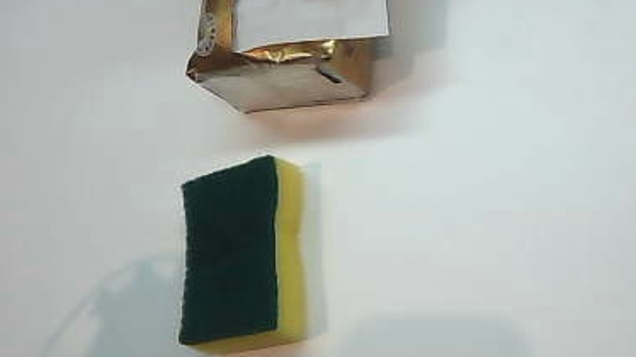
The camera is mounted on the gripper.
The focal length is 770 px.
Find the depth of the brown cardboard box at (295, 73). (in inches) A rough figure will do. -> Approximately 17 in.
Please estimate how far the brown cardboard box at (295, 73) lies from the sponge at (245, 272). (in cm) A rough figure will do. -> Approximately 11 cm.
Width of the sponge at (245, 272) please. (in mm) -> Approximately 68 mm.
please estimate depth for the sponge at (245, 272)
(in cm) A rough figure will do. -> Approximately 43 cm.
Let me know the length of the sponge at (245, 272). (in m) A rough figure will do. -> Approximately 0.11 m.
